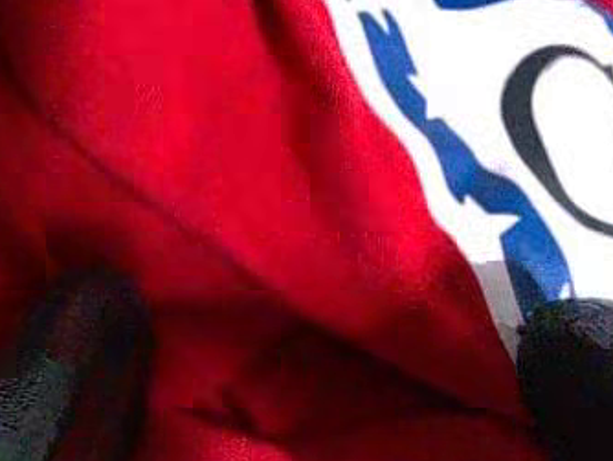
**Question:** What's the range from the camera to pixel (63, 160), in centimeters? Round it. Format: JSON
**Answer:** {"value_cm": 9}

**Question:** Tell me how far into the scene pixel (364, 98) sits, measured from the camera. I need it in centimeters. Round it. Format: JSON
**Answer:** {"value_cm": 11}

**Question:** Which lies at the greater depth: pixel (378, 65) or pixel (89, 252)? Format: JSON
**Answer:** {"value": "pixel (378, 65)"}

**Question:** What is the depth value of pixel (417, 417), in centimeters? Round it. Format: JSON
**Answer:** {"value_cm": 10}

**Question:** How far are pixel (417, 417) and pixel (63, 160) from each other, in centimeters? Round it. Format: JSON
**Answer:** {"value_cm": 6}

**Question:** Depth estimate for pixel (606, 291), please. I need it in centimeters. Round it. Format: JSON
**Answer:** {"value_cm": 11}

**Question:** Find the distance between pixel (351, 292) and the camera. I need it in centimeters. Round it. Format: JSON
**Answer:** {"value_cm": 10}

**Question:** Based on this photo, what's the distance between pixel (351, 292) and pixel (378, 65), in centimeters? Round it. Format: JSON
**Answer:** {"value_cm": 4}

